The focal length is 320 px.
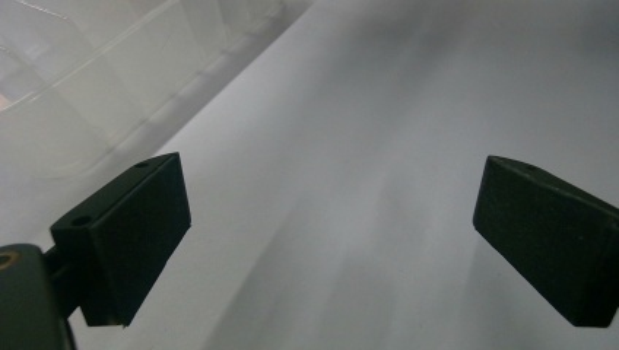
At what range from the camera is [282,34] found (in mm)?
231

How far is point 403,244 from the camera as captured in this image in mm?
136

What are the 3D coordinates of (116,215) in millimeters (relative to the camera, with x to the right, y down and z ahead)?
(-40, 8, 66)

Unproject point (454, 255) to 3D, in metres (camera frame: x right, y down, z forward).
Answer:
(0.060, 0.034, 0.131)

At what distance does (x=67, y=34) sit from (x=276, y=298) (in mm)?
193

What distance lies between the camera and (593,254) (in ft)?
0.202

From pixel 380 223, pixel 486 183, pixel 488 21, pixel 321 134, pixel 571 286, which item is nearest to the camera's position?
pixel 571 286

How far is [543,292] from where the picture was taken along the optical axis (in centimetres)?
7.3

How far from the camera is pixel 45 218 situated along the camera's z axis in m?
0.154

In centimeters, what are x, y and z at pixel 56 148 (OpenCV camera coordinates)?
(-12.0, -1.3, 14.9)

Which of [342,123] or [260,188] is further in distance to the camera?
[342,123]

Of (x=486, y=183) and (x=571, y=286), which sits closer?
(x=571, y=286)

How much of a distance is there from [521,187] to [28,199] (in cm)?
21.4

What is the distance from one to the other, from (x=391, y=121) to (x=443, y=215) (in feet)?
0.199

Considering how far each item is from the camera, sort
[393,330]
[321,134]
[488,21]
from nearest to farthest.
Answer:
[393,330] → [321,134] → [488,21]

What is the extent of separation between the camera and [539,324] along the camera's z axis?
115 mm

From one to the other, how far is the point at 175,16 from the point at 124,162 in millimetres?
83

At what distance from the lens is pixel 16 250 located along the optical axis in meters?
0.061

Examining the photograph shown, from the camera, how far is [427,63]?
20.4 cm

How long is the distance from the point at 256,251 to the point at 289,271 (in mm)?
18

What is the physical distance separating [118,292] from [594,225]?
0.097 meters

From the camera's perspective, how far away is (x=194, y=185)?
0.525 feet

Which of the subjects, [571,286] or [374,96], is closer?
[571,286]
